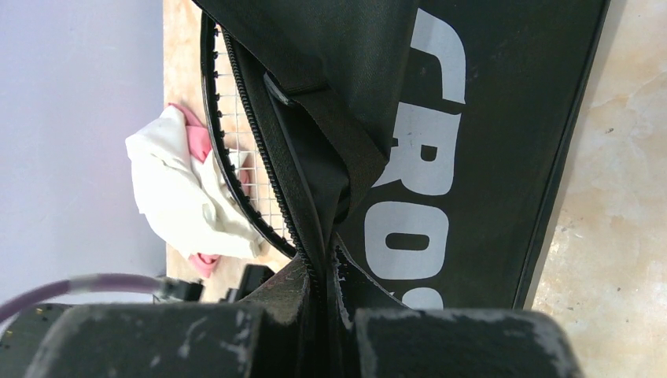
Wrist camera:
Q: Range to the white lettering near <429, 150>?
A: around 22.3 cm
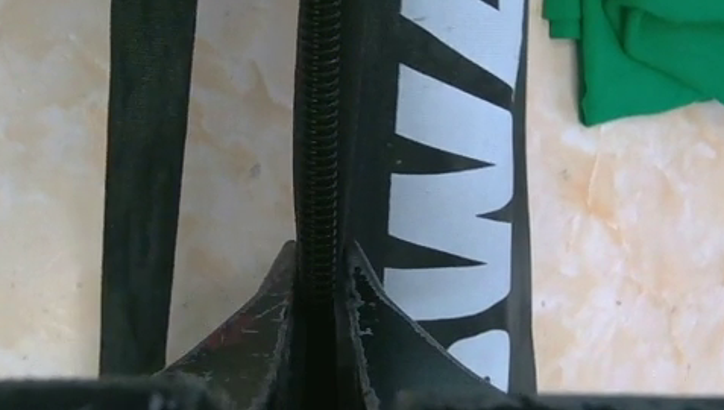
Q: Range to the spot at <6, 331>?
A: around 22.5 cm
